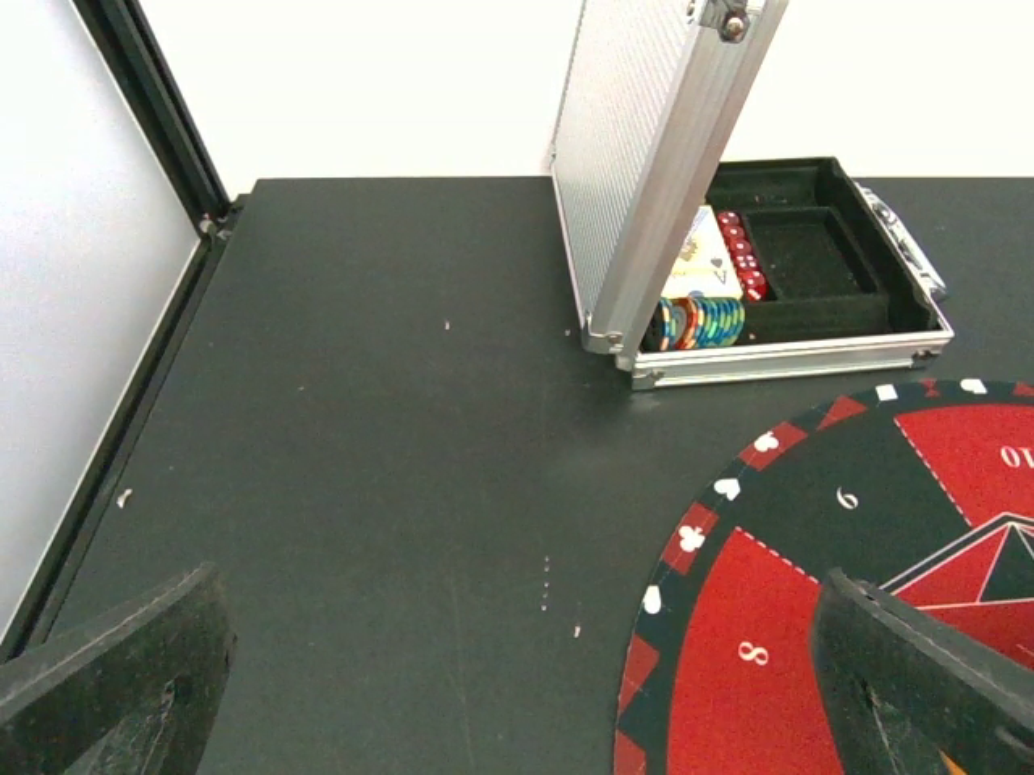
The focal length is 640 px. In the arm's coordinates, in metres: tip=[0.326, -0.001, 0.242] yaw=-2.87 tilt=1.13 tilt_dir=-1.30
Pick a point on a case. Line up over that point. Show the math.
Case: at (663, 71)
Where the gripper would land: below the image
Gap right in the image ≈ 0.057 m
Gap up in the image ≈ 0.243 m
Image right, in the arm's axes = (cos(yaw), sin(yaw)) = (cos(-2.87), sin(-2.87)) = (-0.963, -0.268)
Image up, in the arm's axes = (-sin(yaw), cos(yaw)) = (0.268, -0.963)
Move = gap right × image right + gap up × image up = 0.057 × (-0.963, -0.268) + 0.243 × (0.268, -0.963) = (0.010, -0.249) m
New position = tip + move = (0.326, -0.001) + (0.010, -0.249) = (0.336, -0.250) m
Length of the move = √(0.010² + (-0.249)²) = 0.249 m
Lined up before moving (within 0.02 m)? 0.249 ≥ 0.02, so no
